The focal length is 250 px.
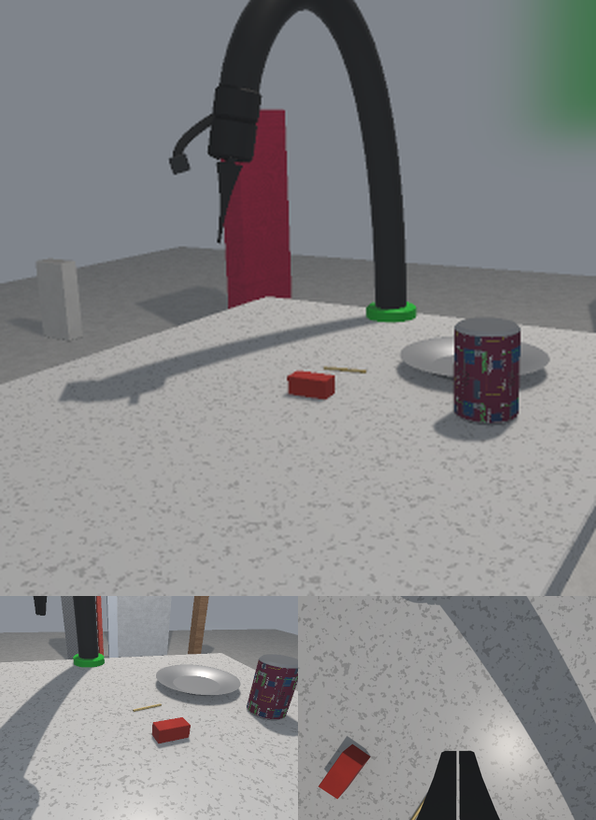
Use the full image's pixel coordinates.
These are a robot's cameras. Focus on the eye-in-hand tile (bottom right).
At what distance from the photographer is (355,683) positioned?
11.65 inches

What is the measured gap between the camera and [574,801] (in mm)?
303

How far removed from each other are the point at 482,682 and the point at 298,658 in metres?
0.21

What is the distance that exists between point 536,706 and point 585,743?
0.07m

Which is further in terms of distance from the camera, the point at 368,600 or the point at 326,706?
the point at 326,706

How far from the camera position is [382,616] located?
275 mm

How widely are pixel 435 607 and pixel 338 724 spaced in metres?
0.18

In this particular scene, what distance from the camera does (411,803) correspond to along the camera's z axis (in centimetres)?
32.7

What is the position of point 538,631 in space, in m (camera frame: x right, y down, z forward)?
(0.097, -0.081, 0.260)

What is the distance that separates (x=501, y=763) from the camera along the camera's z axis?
0.986 feet

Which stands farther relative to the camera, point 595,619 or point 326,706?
point 326,706

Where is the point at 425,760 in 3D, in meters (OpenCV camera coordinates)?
(-0.025, 0.065, 0.310)

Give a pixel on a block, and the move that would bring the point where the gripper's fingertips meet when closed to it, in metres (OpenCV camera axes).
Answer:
(344, 771), offset (-0.121, 0.052, 0.190)

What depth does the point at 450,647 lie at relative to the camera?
0.27 meters

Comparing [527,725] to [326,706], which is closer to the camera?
[527,725]

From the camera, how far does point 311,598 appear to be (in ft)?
0.91

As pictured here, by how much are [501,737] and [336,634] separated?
0.22 meters

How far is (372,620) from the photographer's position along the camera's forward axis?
0.908ft
